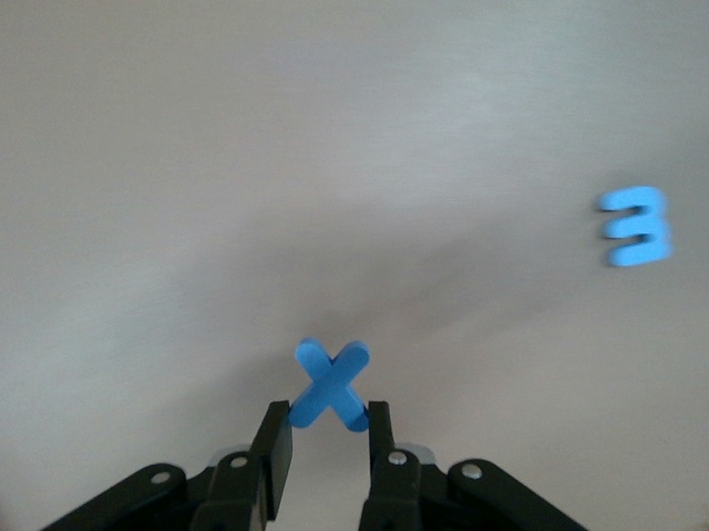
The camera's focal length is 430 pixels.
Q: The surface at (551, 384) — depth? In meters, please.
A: I'd say 0.22 m.
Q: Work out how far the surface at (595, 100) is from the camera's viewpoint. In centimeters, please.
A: I'd estimate 19 cm.
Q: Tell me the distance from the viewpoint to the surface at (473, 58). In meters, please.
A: About 0.19 m from the camera.
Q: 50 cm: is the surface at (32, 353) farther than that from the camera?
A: No.
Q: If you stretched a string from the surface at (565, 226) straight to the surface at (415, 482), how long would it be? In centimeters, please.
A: Around 15 cm.
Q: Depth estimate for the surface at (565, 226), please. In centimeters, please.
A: Around 21 cm.
